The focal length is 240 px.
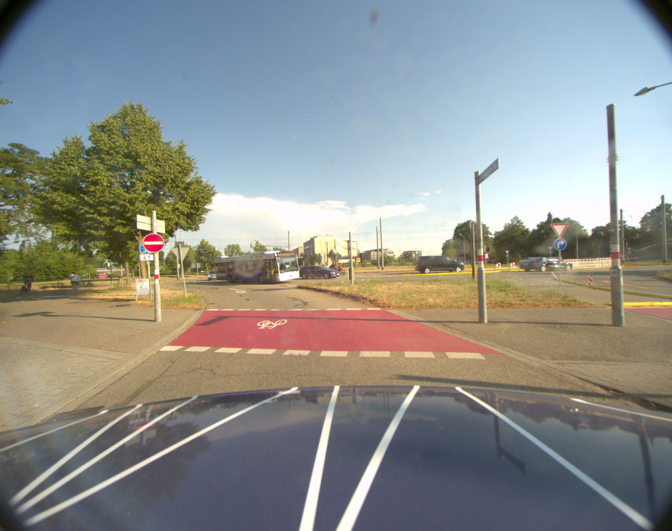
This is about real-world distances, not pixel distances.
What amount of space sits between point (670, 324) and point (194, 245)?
6670 centimetres

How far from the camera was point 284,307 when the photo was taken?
10.0 m

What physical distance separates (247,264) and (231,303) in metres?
12.0

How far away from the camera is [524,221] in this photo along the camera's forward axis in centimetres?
6419

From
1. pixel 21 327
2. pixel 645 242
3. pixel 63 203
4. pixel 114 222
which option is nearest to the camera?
pixel 21 327

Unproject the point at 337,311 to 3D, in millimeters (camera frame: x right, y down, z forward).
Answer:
(-6, 1536, 8296)

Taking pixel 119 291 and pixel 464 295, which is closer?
pixel 464 295

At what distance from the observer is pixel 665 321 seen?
18.2 ft

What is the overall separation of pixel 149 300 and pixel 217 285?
12.0 meters

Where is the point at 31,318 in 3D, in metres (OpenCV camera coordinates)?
(-11.95, 1.96, 9.23)

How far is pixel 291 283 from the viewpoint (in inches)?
853

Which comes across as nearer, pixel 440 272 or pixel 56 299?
pixel 56 299

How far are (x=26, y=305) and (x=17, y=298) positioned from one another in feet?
25.3

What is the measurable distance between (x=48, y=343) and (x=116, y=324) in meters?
1.96

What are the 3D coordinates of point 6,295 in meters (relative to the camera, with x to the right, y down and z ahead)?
(-25.86, 2.11, 18.45)

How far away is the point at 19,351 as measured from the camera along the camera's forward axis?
5.36 metres

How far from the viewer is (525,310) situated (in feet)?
23.3

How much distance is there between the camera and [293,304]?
10.4 metres

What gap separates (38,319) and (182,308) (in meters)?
4.93

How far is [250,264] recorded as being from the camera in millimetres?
23063

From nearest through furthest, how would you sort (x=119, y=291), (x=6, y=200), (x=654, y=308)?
1. (x=654, y=308)
2. (x=119, y=291)
3. (x=6, y=200)

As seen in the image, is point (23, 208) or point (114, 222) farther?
point (23, 208)

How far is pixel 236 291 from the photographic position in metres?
17.7
